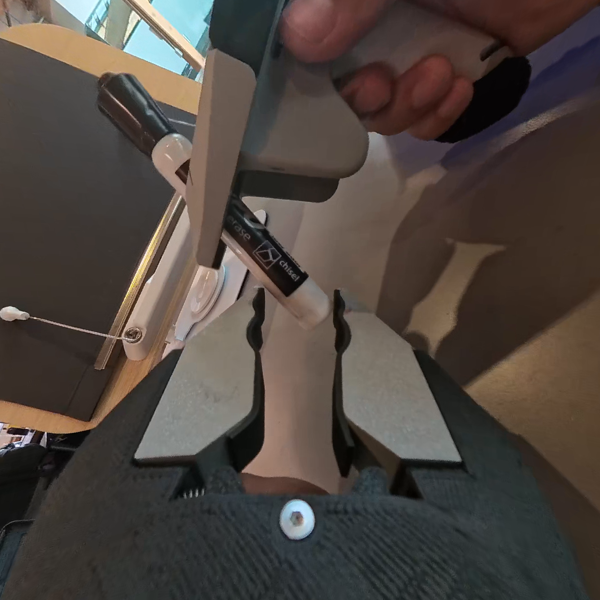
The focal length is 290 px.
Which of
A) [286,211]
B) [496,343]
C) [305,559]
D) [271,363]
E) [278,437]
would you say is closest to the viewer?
[305,559]

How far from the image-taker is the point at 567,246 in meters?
0.12

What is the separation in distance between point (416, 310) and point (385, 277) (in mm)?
34

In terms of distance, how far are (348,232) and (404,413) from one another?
0.18 m

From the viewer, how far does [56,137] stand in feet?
0.85

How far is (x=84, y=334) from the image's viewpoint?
21.4 cm

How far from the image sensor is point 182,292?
0.809ft

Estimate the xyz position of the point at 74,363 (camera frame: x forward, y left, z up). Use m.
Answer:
(0.207, 0.163, -0.046)

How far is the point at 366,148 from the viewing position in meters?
0.11

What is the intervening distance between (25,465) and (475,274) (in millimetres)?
2150

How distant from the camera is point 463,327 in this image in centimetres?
13.5

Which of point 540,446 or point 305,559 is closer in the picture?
point 305,559

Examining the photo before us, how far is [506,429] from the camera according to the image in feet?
0.35

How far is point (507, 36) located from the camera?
12.5 centimetres

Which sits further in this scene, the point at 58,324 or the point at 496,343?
the point at 58,324

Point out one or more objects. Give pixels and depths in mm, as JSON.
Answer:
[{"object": "marker", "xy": [272, 267], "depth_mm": 118}]

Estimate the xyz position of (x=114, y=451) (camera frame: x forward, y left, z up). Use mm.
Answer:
(62, 41, -34)

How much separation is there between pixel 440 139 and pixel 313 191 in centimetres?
7.1
